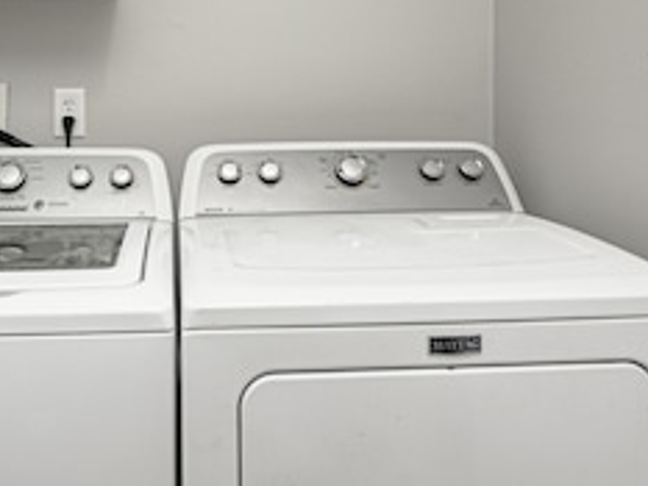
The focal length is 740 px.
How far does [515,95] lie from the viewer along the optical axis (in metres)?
1.89

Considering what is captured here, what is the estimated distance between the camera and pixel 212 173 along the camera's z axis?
168cm

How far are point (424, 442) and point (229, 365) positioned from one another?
280mm

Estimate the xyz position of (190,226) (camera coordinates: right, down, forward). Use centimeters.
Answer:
(-28, -4, 153)

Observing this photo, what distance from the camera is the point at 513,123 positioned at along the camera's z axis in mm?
1916

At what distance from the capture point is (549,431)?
1.11m

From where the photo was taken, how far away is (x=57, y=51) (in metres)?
1.75

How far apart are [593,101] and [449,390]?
76cm

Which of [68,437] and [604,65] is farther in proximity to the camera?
[604,65]

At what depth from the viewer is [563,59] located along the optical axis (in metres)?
1.65

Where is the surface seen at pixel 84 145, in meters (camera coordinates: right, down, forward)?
(-0.61, -0.25, 1.80)

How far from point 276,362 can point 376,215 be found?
0.72m

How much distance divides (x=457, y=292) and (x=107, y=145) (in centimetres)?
107

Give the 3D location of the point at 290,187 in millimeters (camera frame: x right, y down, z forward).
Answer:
(-84, -133, 1696)

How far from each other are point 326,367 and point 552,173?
2.99ft

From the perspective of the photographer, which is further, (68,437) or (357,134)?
(357,134)

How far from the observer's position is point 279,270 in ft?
3.81

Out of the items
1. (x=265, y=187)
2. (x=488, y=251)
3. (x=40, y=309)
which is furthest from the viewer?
(x=265, y=187)

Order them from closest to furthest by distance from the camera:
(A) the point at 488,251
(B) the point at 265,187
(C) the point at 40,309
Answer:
1. (C) the point at 40,309
2. (A) the point at 488,251
3. (B) the point at 265,187

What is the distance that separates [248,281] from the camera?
110 centimetres

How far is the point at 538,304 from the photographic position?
1.10 meters

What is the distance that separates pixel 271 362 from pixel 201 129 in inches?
38.0

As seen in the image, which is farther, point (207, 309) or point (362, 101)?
point (362, 101)
